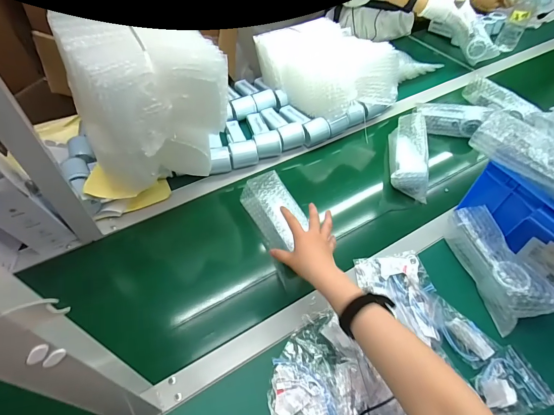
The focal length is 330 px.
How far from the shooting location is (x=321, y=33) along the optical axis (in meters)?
0.85

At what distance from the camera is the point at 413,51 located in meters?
1.18

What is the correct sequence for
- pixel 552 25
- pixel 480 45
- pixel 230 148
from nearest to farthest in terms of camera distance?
pixel 230 148 < pixel 480 45 < pixel 552 25

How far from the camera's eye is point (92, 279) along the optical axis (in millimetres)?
764

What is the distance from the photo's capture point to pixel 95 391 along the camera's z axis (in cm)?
31.3

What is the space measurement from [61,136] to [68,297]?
0.37 meters

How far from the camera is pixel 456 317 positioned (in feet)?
1.84

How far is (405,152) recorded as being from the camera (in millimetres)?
738

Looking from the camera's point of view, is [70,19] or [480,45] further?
[480,45]

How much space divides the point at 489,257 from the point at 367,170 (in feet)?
1.88

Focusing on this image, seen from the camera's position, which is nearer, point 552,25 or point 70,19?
point 70,19

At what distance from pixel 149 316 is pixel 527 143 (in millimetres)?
939

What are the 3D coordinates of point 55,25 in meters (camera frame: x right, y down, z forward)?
(-0.334, -0.275, 0.502)

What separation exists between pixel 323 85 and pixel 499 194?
41.7 centimetres

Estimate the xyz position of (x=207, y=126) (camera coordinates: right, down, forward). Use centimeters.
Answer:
(-11.9, -13.9, 57.0)

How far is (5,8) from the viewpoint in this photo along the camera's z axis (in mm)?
1383

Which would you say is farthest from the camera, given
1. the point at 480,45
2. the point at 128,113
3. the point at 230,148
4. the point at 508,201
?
the point at 480,45

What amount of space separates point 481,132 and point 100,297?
2.869ft

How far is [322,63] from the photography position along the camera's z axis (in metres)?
0.80

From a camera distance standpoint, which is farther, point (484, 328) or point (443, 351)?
point (484, 328)

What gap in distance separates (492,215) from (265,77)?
64.0cm

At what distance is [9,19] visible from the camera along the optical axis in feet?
4.62

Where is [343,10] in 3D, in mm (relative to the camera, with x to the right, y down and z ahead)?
(213, -634, 1070)
